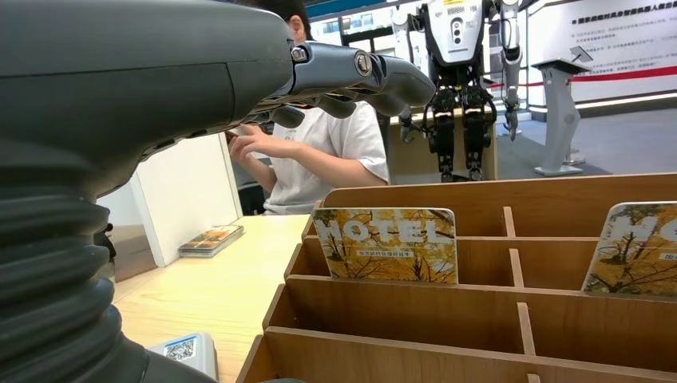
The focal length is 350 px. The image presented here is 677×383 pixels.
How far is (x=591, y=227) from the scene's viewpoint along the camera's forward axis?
0.153 metres

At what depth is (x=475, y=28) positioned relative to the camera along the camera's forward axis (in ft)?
4.870

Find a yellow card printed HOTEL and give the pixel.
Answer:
(387, 245)

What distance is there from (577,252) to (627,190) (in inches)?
1.63

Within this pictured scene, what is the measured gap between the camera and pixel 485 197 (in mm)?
165

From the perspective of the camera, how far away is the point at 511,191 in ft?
0.528

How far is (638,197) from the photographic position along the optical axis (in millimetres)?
145

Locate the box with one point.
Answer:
(479, 320)

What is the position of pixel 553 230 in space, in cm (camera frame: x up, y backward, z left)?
(-1.7, -15.8, -9.9)

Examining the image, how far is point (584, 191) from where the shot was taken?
151mm

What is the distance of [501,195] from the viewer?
0.533 feet

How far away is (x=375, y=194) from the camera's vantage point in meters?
0.183

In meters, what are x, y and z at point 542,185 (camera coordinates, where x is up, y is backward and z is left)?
(0.004, -0.156, -0.092)
